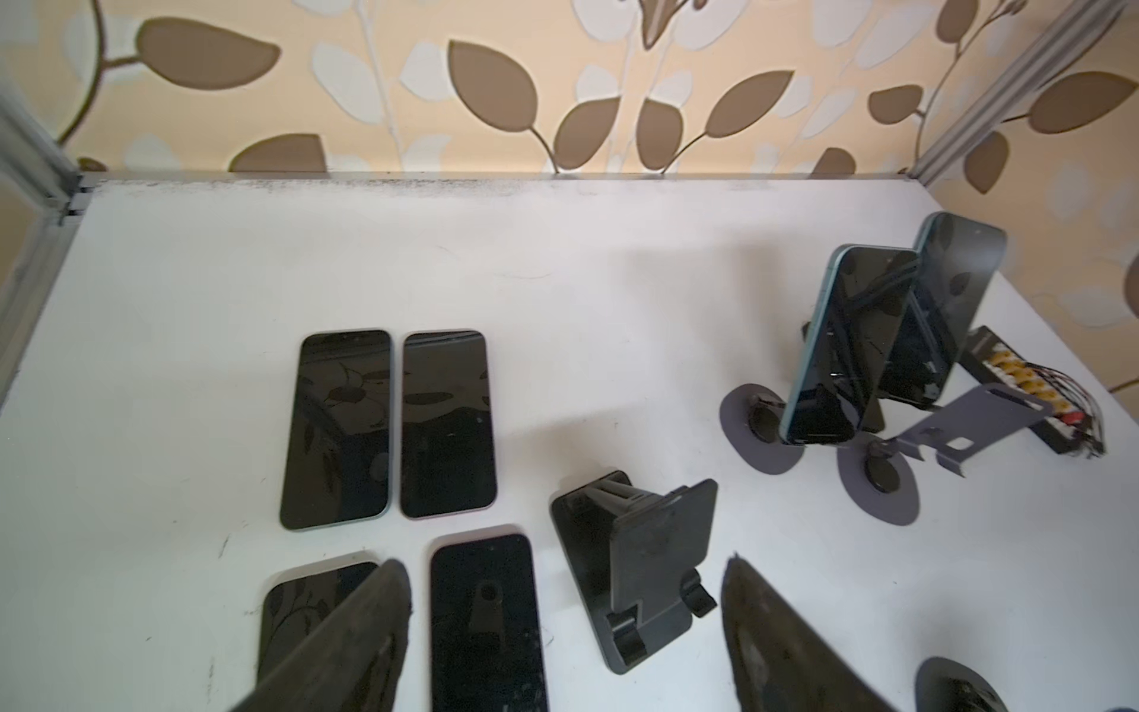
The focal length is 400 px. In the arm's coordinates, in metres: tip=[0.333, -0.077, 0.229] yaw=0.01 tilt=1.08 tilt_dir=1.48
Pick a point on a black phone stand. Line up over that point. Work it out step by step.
Black phone stand: pixel (635, 535)
Where the gripper would land: (506, 621)
Gap right in the image: about 0.055 m
Gap up in the image: about 0.030 m
Image right, in the arm's axes = (cos(yaw), sin(yaw)) = (cos(0.01), sin(0.01)) = (1.000, 0.010)
Image up, in the arm's axes = (-sin(yaw), cos(yaw)) = (-0.010, 1.000)
Move = gap right * image right + gap up * image up = 0.055 * (1.000, 0.010) + 0.030 * (-0.010, 1.000) = (0.055, 0.031) m
New position = tip + move = (0.333, -0.077) + (0.055, 0.031) = (0.388, -0.046) m
Distance to move = sqrt(0.055^2 + 0.031^2) = 0.063 m
Lined up to begin with (within 0.02 m)? 0.063 >= 0.02, so no
